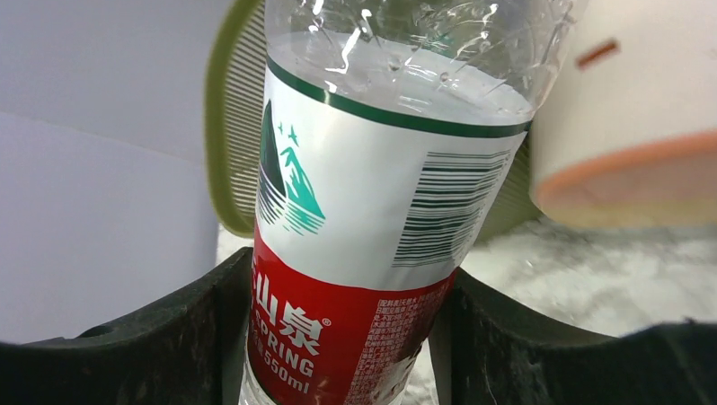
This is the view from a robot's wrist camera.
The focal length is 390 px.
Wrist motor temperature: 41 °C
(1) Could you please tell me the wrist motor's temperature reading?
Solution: It reads 41 °C.
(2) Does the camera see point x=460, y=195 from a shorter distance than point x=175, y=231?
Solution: Yes
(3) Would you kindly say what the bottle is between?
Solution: The bottle is between the two dark fingers of the gripper.
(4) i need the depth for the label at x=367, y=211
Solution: 7.5 cm
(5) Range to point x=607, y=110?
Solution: 19.0 cm
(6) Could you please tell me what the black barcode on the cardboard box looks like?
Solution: The barcode is actually on a plastic bottle's label, not on a cardboard box.
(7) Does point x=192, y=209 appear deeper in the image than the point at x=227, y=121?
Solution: Yes
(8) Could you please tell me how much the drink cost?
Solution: Sorry, the photo can't show its price.
